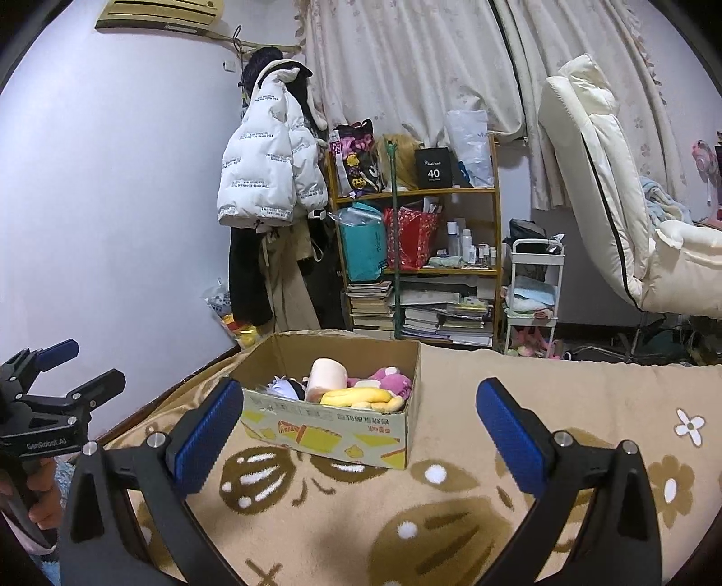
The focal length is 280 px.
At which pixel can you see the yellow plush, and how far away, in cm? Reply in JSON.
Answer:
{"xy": [357, 396], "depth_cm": 29.6}

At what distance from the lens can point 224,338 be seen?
136.1cm

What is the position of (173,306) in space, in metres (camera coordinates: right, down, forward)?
(-0.868, 0.034, 1.085)

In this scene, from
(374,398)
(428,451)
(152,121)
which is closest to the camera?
(374,398)

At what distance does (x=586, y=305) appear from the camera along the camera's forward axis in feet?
3.572

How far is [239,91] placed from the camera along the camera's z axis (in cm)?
119.5

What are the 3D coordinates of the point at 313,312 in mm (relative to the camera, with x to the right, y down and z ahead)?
(-221, 65, 1302)

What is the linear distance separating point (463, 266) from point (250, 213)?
847 mm

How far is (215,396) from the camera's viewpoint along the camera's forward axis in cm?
8.7

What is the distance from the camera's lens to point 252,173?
864mm

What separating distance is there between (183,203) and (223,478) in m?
1.231

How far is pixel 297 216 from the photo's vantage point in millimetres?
1141

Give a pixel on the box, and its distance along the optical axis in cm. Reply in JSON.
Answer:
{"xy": [334, 428], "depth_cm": 29.5}

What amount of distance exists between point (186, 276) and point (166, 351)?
0.371m

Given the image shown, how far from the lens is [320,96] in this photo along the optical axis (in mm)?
1144

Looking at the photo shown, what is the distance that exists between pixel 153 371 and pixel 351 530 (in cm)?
121.6

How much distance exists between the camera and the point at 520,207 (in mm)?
1110

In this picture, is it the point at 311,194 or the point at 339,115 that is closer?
the point at 311,194

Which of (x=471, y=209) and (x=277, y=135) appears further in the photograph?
(x=471, y=209)
